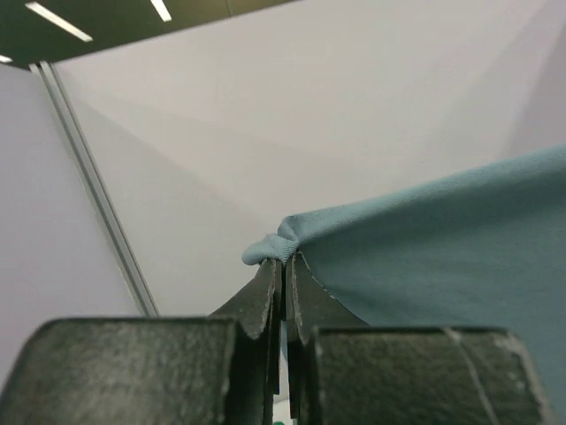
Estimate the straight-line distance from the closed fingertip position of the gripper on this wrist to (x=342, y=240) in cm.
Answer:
3.0

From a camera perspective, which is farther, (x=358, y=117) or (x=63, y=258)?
(x=358, y=117)

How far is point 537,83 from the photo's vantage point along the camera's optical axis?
81.1 centimetres

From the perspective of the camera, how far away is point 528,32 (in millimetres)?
779

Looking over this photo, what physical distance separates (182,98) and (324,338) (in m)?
0.755

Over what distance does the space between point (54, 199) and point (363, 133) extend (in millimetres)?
628

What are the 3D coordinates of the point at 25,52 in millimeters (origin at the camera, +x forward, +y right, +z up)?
(2692, -2062, 1264)

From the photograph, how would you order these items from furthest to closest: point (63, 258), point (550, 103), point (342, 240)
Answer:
point (550, 103) → point (63, 258) → point (342, 240)

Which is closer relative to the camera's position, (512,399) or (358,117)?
(512,399)

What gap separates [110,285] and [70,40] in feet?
9.363

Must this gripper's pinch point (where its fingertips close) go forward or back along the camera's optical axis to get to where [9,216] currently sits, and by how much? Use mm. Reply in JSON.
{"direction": "forward", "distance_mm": 353}

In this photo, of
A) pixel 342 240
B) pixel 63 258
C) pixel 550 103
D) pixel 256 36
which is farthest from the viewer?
pixel 550 103

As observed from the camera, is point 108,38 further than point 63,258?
Yes

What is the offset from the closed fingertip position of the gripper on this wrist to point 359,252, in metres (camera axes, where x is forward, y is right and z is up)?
(0.019, 0.036, 0.000)

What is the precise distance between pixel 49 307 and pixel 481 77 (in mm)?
964

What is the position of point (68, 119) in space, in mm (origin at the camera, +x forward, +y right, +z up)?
(686, -439, 188)

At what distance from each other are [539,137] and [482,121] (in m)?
0.163

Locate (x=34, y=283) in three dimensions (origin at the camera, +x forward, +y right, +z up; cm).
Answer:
(50.7, -37.6, -10.3)

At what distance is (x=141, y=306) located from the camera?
0.787 metres

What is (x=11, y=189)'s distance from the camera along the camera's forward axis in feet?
1.720

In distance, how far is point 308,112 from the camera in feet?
2.460

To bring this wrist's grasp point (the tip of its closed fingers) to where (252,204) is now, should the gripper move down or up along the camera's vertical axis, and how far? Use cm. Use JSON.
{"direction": "up", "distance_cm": 3.9}

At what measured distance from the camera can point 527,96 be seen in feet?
2.673

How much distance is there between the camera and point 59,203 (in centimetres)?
62.7

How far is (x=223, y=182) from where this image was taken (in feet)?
2.505

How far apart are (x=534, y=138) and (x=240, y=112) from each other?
0.714 metres

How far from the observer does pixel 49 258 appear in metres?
0.557
